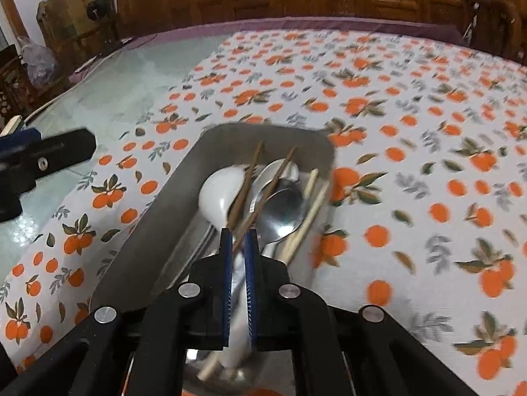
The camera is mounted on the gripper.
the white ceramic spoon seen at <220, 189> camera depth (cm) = 22.3
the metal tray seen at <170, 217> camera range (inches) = 8.6
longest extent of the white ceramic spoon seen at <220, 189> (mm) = 51
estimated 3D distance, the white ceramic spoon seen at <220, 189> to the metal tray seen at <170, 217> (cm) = 4.8
